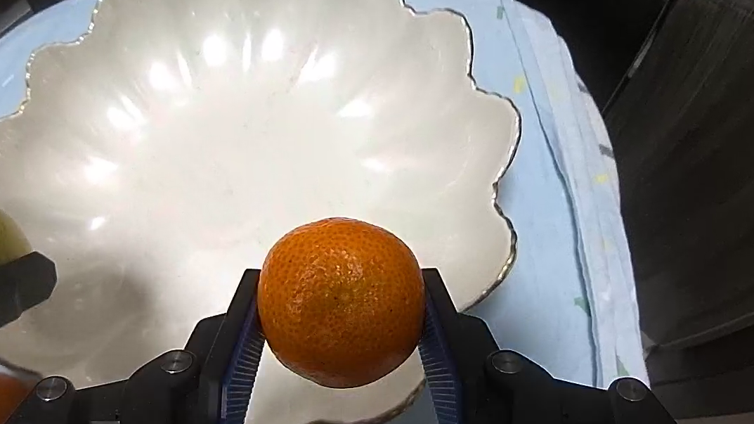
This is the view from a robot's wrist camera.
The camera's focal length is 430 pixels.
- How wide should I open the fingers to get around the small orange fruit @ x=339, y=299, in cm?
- around 4.0cm
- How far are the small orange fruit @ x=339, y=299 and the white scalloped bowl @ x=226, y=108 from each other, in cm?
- around 19.8cm
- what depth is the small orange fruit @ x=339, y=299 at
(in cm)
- around 9.3cm
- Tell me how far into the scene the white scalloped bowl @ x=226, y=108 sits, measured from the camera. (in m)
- around 0.266m
